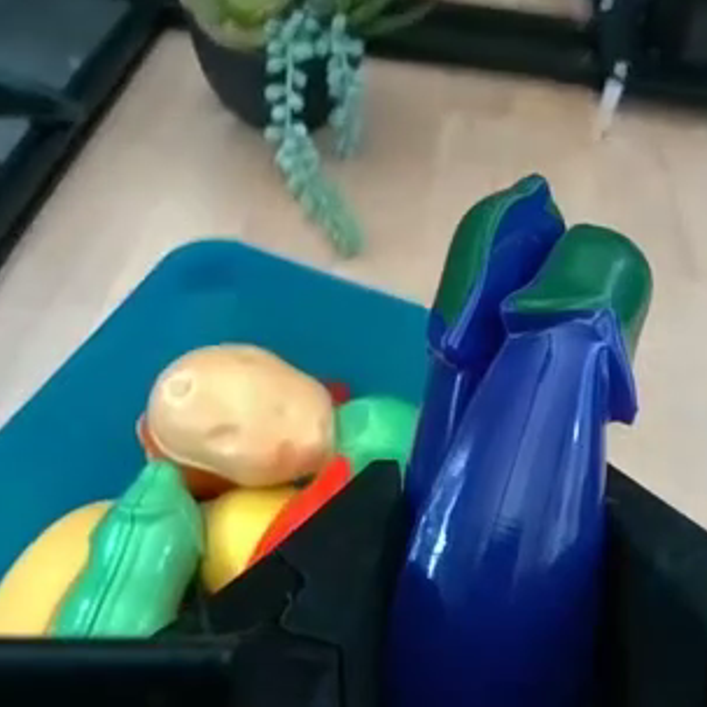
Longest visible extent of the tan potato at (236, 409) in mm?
55
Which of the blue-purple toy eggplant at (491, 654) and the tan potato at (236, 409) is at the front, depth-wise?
blue-purple toy eggplant
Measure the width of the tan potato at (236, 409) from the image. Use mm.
39
